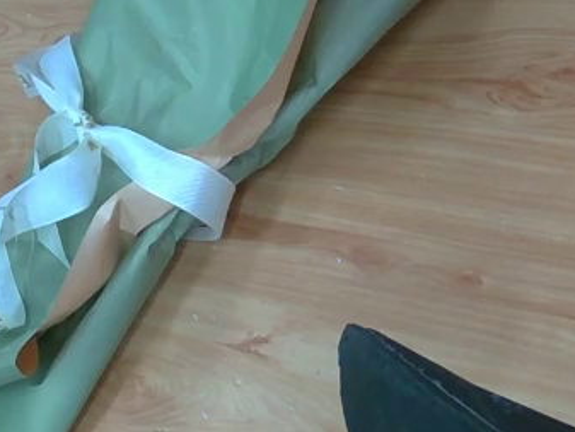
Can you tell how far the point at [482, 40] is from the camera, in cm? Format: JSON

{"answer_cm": 41.9}

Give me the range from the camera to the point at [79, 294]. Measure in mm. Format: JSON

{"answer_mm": 358}

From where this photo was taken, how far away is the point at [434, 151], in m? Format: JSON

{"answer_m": 0.402}

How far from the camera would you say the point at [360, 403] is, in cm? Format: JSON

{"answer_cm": 13.9}

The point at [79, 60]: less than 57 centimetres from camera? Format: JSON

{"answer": true}

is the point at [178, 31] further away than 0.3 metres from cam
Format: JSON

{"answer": true}

